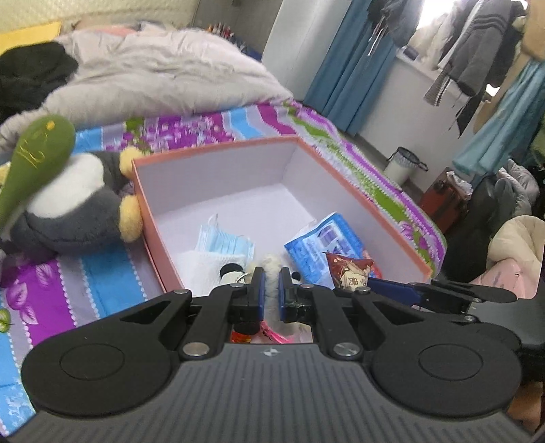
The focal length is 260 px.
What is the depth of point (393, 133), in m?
2.011
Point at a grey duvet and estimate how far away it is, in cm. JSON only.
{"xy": [163, 78], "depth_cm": 54.9}
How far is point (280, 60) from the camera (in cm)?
173.7
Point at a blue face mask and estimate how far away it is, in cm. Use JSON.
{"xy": [225, 240], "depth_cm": 37.1}
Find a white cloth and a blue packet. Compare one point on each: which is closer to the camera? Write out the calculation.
White cloth: pixel (211, 269), depth: about 32.8 cm
Blue packet: pixel (323, 241), depth: about 38.5 cm
Depths: 32.8 < 38.5
Answer: white cloth
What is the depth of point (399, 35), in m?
0.959
